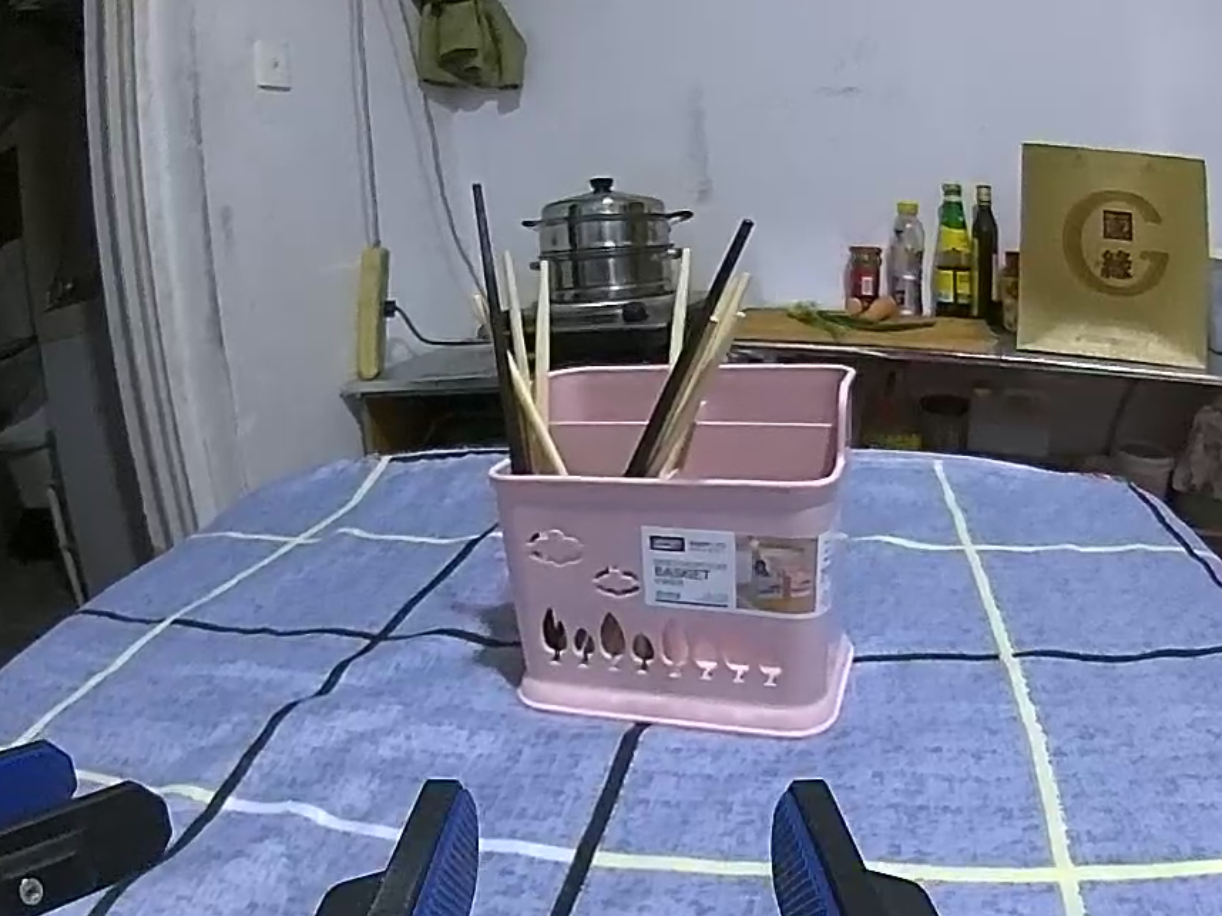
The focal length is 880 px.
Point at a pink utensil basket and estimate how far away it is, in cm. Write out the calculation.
Position in the image: (682, 597)
Edges: (506, 549), (835, 549)
Size in the image = 835 - 506 = 329 px
Real size ~ 14.0 cm
Distance = focal length * real size / size in the image = 880 * 14.0 / 329 = 37.4 cm
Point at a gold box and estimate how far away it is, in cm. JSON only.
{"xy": [1110, 224], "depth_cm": 102.1}
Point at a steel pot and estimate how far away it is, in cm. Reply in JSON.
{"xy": [604, 244], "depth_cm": 143.1}
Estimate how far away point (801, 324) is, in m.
1.375
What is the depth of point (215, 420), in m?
1.277
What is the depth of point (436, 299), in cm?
171.7
